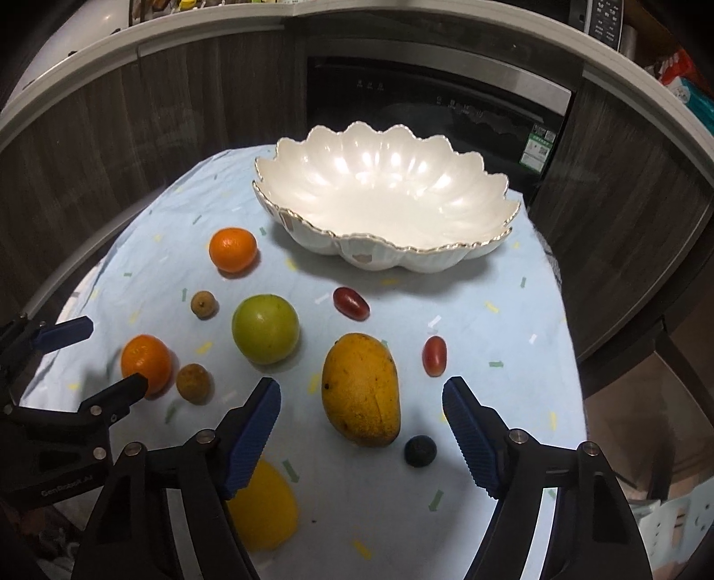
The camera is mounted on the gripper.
(1) Estimate, in the real 3D scene, the distance from the yellow fruit at <360, 385> to the green apple at <266, 327>. Tell me briefly.
Solution: Around 6.9cm, point to point.
(2) How far off is the orange at <234, 246> from whoever took this picture? Tell me briefly.
Solution: Around 22.2cm.
(3) Across, is the yellow fruit at <360, 385> bigger than 3cm?
Solution: Yes
(4) I want to know how far the green apple is from the camera. Answer in a sentence.
Solution: The depth is 16.8cm.
